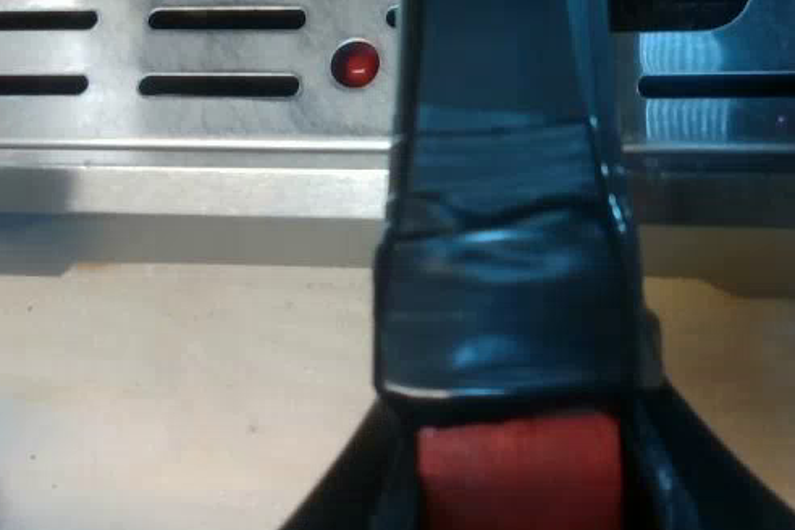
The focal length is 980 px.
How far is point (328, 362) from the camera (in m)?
0.260
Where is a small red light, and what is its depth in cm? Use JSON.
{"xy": [356, 60], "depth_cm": 21.6}
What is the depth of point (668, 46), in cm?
20.6
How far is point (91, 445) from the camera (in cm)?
26.4
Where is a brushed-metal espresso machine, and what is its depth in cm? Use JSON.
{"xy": [188, 12], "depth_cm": 22.4}
